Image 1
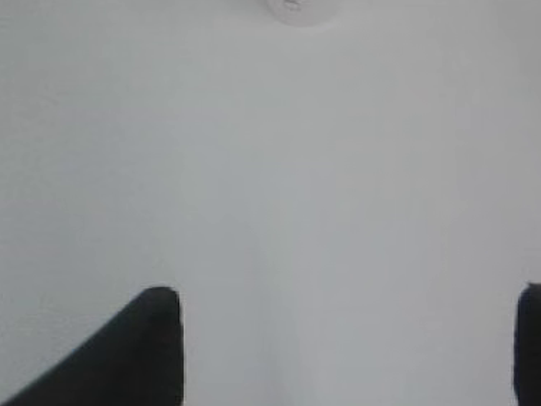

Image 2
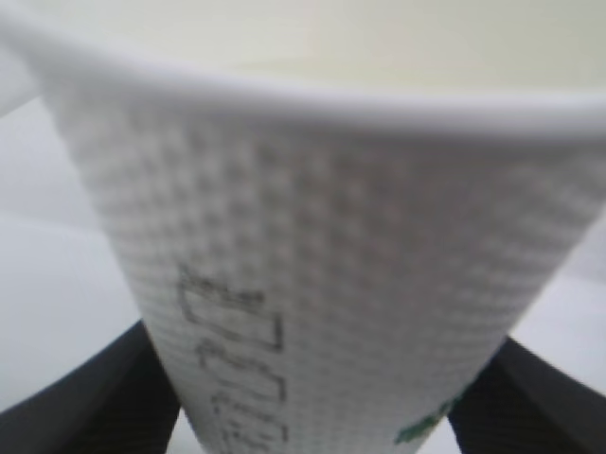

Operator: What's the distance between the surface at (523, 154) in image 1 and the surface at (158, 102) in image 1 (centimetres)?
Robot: Going straight from the surface at (523, 154) in image 1 to the surface at (158, 102) in image 1 covers 23.7 cm.
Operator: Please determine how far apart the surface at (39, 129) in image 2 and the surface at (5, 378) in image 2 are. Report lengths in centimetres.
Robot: Going straight from the surface at (39, 129) in image 2 to the surface at (5, 378) in image 2 covers 28.6 cm.
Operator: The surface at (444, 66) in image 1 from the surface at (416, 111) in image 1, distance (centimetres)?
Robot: A straight line from the surface at (444, 66) in image 1 to the surface at (416, 111) in image 1 would be 4.8 cm long.
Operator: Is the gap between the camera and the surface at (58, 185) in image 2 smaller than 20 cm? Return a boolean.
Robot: False
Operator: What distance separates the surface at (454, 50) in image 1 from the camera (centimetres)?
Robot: The surface at (454, 50) in image 1 appears at a camera distance of 48.4 cm.
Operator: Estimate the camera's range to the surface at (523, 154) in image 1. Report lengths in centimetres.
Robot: The depth of the surface at (523, 154) in image 1 is 42.8 cm.
